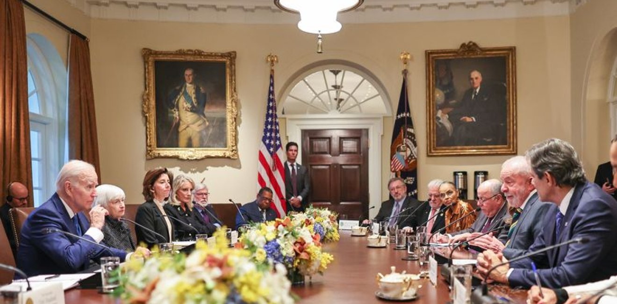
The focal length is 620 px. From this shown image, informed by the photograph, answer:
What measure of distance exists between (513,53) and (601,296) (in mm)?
6475

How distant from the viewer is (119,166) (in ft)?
27.2

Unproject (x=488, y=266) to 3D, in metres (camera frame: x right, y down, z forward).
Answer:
(0.78, 0.49, 2.66)

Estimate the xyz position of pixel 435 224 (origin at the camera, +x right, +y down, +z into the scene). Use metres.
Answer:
(1.18, 0.68, 5.73)

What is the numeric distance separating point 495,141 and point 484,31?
4.87 feet

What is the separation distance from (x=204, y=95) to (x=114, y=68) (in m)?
1.23

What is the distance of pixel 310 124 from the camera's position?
959cm

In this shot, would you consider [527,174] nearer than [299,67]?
Yes

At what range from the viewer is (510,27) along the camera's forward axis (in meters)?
8.16

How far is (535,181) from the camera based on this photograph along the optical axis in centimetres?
267

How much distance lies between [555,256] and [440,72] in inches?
227

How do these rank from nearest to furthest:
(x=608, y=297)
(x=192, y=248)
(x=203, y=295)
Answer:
(x=203, y=295) → (x=608, y=297) → (x=192, y=248)

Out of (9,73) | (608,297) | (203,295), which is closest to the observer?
(203,295)

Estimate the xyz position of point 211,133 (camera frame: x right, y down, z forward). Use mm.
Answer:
(-1309, -249, 8320)

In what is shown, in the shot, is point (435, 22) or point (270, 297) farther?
point (435, 22)

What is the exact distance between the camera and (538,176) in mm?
2646

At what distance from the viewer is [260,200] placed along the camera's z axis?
7.11 m

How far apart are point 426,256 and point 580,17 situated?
5.90 meters

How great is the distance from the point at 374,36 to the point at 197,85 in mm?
2488

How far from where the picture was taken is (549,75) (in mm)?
8078

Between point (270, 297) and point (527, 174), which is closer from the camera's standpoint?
point (270, 297)

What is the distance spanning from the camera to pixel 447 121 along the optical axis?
8.24 meters

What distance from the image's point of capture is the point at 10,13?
5.92m
